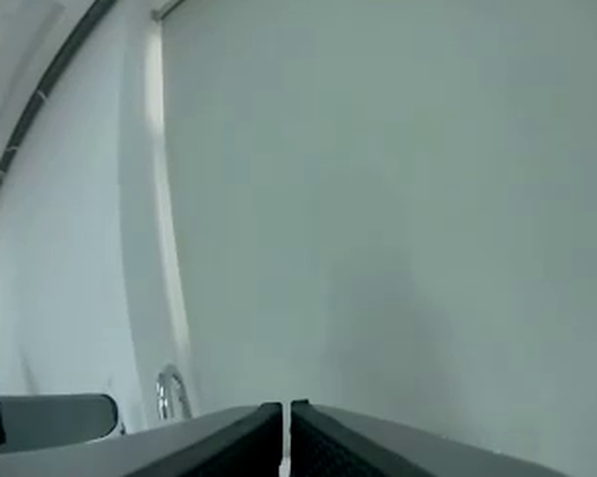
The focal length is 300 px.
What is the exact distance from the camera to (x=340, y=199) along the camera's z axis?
65.3 centimetres

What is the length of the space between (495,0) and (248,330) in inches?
39.54

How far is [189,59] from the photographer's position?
3.269ft

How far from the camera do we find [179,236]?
895 millimetres

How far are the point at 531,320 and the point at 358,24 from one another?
78.3 centimetres

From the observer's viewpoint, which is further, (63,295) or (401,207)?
(63,295)

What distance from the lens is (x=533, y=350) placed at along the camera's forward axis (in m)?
0.44

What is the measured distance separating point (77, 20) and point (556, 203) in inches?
79.48

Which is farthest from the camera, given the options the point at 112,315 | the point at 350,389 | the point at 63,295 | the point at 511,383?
the point at 63,295

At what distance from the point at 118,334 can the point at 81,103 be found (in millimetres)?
1047

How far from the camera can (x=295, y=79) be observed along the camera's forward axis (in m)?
0.75

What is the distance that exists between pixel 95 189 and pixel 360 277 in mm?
882

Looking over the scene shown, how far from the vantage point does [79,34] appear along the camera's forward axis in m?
1.25

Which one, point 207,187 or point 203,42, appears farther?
point 203,42

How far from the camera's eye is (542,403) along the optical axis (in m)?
0.41

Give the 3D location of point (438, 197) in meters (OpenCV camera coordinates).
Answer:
(0.276, -0.082, 0.552)

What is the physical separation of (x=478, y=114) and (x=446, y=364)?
1.624 feet

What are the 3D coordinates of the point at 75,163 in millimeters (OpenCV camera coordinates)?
(-877, -302, 992)

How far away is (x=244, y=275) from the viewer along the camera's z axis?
2.481 ft

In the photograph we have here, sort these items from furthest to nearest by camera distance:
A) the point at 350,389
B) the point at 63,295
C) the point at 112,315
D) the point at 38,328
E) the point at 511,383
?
1. the point at 38,328
2. the point at 63,295
3. the point at 112,315
4. the point at 350,389
5. the point at 511,383

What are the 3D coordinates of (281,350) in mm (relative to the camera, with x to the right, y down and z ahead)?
(-39, 268, 680)

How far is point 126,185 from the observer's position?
2.684ft

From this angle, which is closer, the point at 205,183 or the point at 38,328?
the point at 205,183
